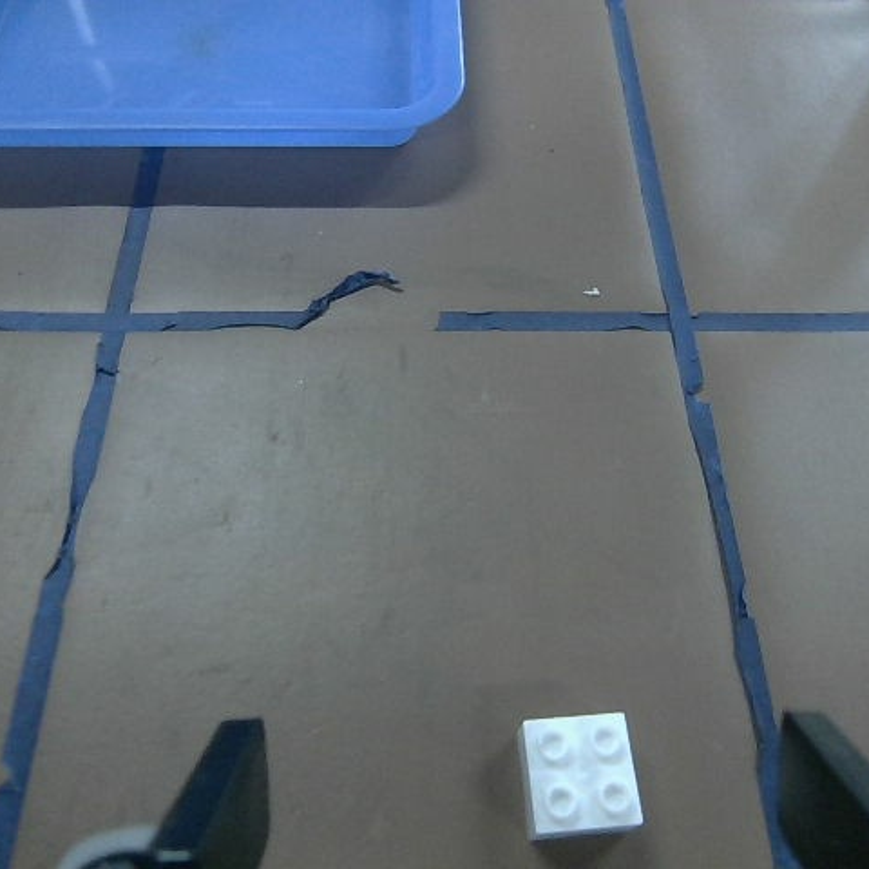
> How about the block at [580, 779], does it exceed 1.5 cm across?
yes
